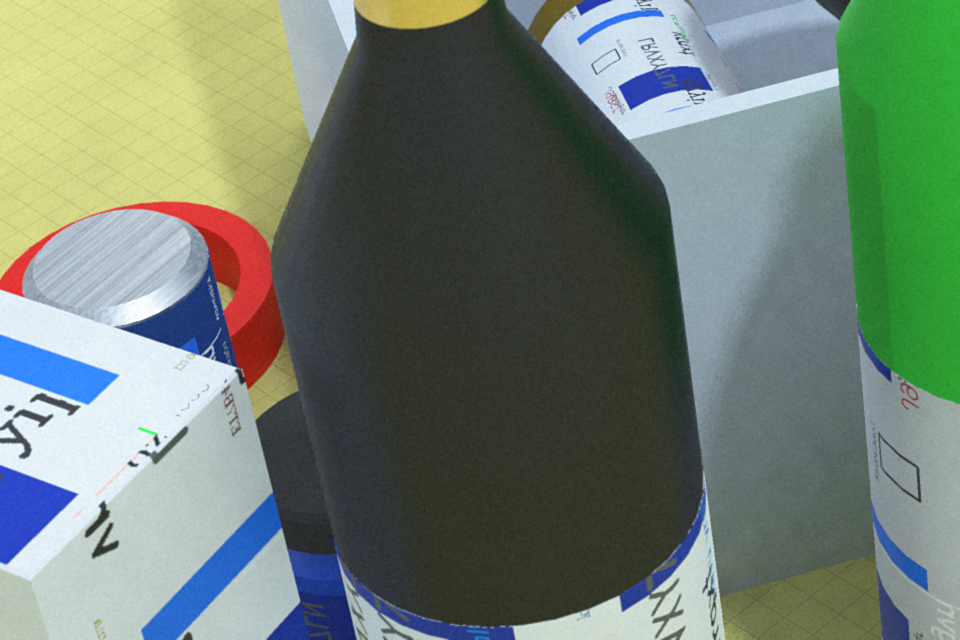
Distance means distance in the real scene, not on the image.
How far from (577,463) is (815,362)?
212mm

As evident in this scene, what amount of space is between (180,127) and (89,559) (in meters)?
0.51

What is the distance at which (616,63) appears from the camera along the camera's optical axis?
97.9 centimetres

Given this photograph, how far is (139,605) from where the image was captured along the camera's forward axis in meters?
0.63

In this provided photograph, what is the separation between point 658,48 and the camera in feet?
3.21

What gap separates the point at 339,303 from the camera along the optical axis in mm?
610

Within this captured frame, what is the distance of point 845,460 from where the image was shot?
0.85 m

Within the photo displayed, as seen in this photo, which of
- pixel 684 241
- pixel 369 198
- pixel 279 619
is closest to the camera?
pixel 369 198

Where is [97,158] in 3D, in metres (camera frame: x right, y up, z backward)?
(-0.144, 0.061, -1.098)

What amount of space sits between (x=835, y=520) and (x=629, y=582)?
0.22m

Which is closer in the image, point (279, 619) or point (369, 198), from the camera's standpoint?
point (369, 198)

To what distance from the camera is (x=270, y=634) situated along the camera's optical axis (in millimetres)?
676

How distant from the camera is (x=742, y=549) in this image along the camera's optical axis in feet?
2.82

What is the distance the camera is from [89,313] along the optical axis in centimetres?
79.9

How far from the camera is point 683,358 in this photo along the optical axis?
0.65 m

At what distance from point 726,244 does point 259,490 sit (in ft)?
0.61

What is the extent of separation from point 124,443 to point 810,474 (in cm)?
28.3

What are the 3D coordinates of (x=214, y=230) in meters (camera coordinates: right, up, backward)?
(-0.092, 0.031, -1.009)

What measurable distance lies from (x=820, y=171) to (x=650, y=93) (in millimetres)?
183

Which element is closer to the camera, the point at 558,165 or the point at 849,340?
the point at 558,165

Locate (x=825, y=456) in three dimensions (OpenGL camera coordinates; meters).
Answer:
(0.100, -0.040, -0.845)

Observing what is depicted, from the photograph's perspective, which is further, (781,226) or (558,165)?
(781,226)

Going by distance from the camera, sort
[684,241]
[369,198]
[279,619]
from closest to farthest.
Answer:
[369,198], [279,619], [684,241]
